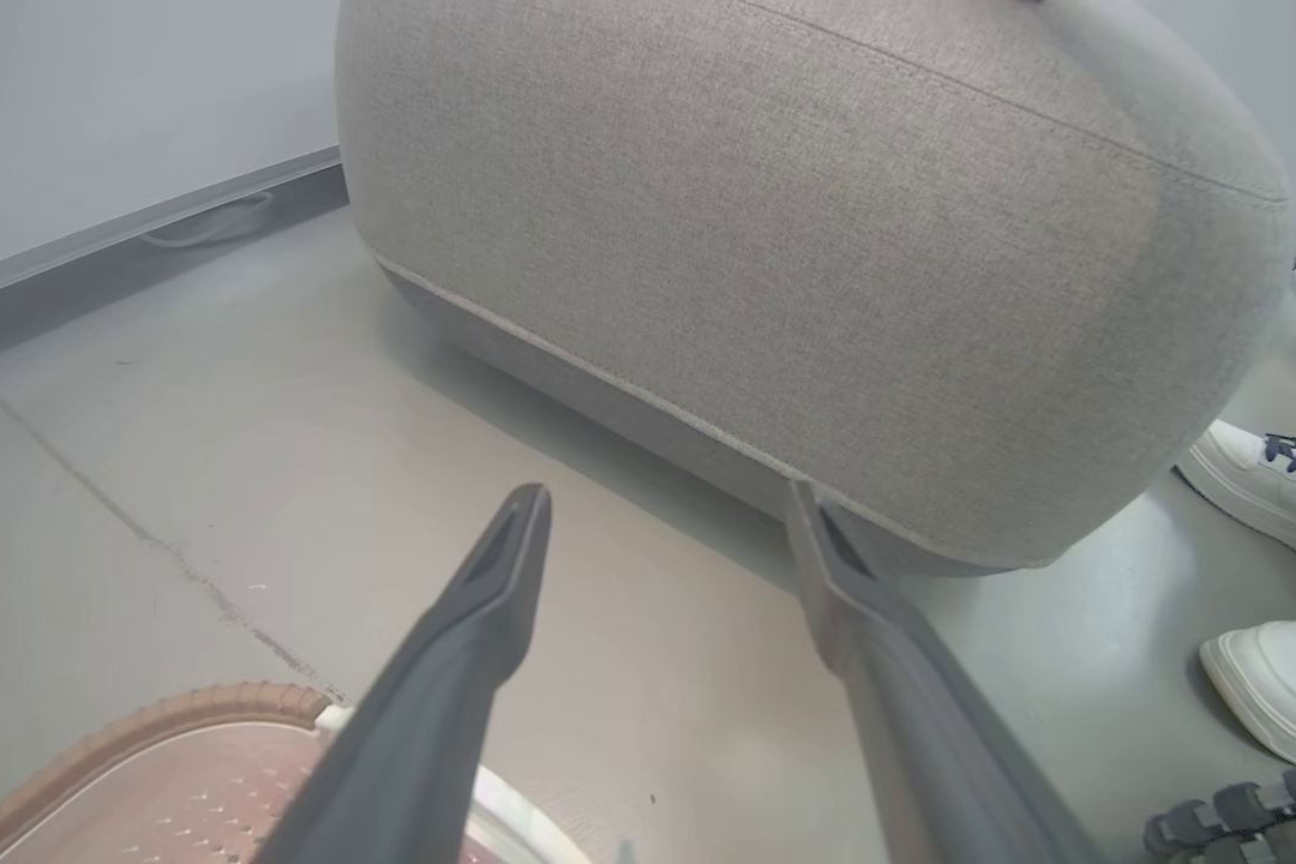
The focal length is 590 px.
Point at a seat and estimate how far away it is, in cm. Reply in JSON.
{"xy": [810, 239], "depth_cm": 27.0}
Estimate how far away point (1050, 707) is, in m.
0.404
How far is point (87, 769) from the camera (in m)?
0.171
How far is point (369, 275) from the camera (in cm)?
60.1
